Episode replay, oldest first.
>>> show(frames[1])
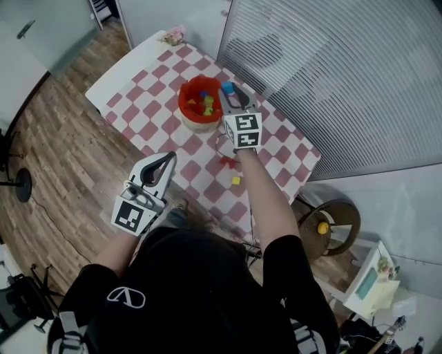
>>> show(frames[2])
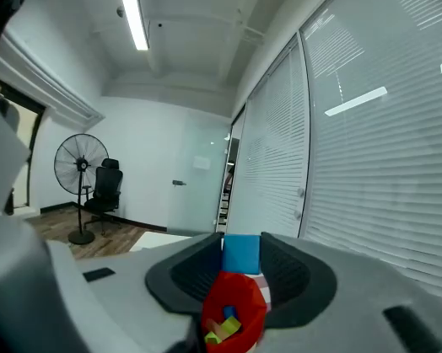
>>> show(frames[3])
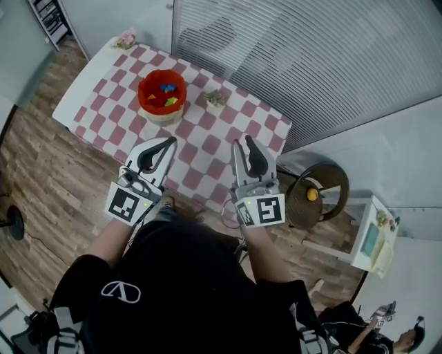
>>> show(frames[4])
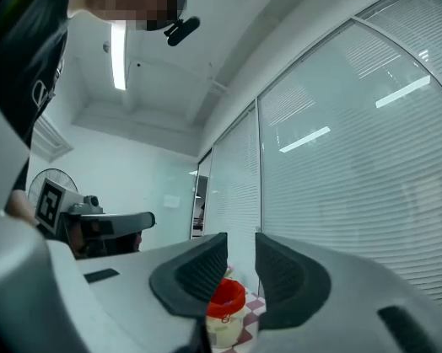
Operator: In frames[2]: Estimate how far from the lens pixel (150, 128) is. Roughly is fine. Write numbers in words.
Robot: Eighty-eight inches
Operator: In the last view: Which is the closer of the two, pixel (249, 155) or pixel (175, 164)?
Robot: Pixel (249, 155)
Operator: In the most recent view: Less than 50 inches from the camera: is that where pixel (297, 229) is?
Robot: Yes
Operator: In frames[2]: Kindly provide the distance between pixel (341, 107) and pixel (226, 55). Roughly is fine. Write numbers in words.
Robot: Ninety-three inches
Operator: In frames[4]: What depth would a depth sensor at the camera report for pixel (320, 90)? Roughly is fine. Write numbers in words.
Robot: Nineteen inches
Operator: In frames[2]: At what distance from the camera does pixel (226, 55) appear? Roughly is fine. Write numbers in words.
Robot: Sixty-seven inches
